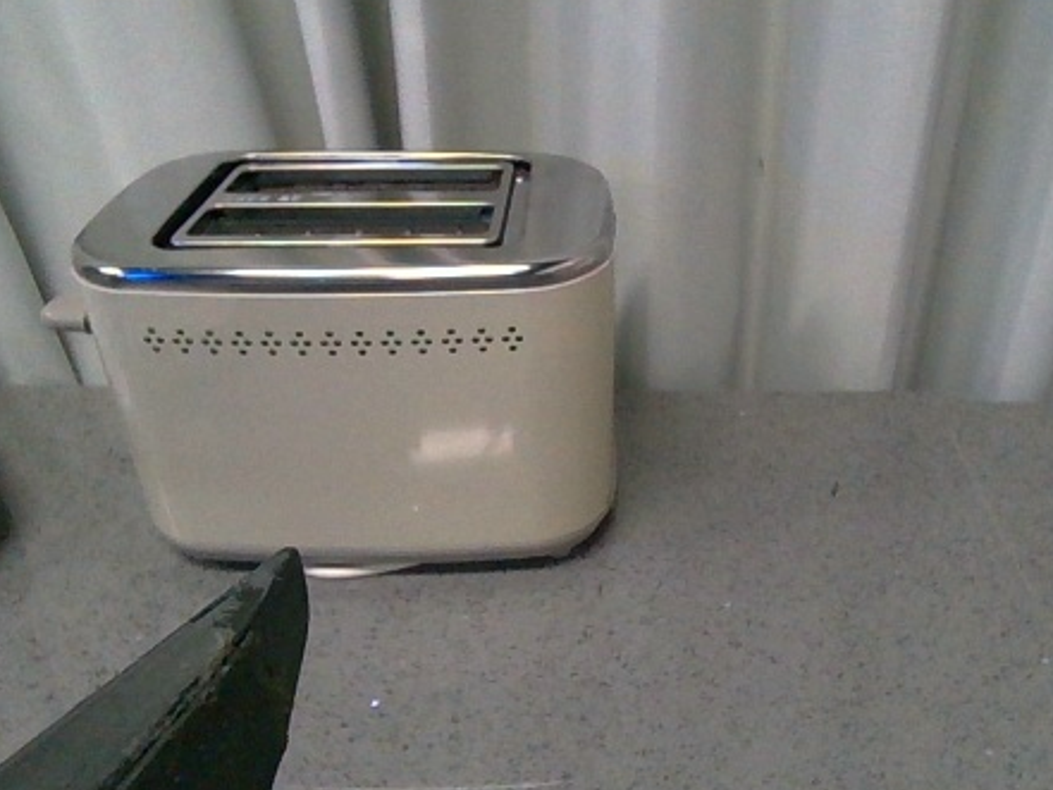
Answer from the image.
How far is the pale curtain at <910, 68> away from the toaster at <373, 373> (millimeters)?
352 millimeters

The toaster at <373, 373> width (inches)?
9.2 inches

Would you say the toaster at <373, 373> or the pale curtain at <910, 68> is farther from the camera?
The pale curtain

